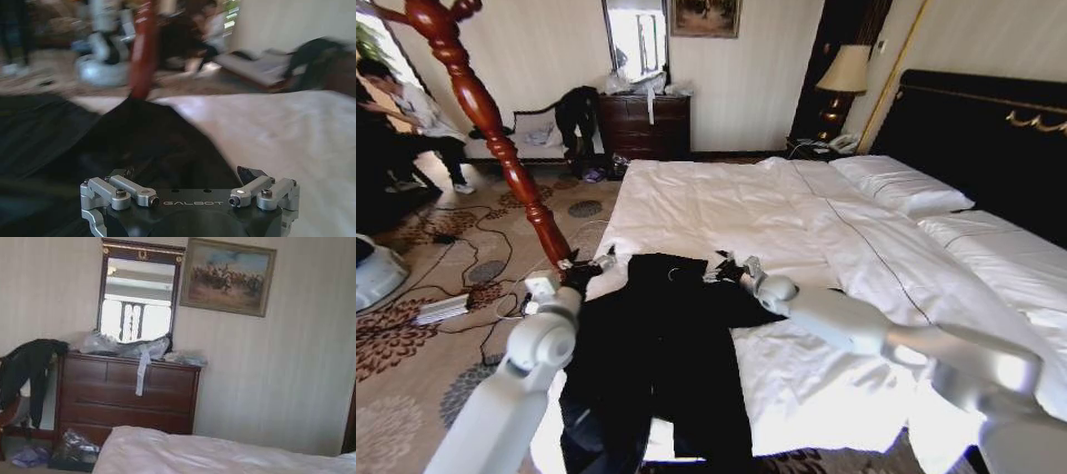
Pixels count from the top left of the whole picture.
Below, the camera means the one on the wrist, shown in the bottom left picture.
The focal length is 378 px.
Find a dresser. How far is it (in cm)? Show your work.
Pixel: (127, 395)
Edge pixels: (57, 397), (195, 408)
Size in the image = √((195 - 57)² + (408 - 397)²) = 138 px
Actual size ≈ 116.6 cm
Depth = focal length × actual size / size in the image = 378 × 116.6 / 138 = 319.4 cm
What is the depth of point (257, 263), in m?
3.467
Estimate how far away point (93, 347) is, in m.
3.118
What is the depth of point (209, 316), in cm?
354.4
